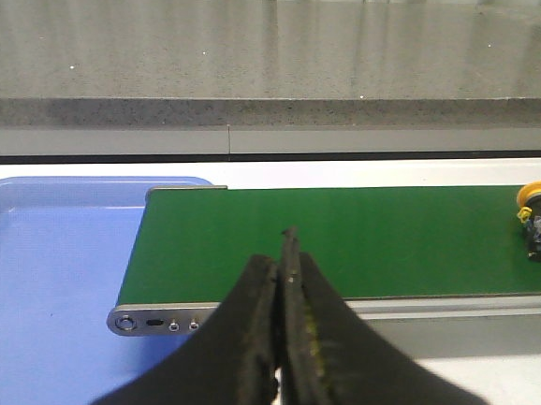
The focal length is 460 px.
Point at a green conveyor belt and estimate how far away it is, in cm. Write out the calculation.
Location: (381, 240)
Opposite edges: (133, 247), (522, 237)
Span in pixels = sqrt((522 - 133)^2 + (247 - 237)^2) = 389 px
Actual span ≈ 33.3 cm
Depth = focal length * actual span / span in pixels = 460 * 33.3 / 389 = 39.4 cm
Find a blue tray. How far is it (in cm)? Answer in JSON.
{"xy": [56, 236], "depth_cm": 48.8}
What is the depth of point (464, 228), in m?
0.414
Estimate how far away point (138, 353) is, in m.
0.367
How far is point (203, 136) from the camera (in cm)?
62.0
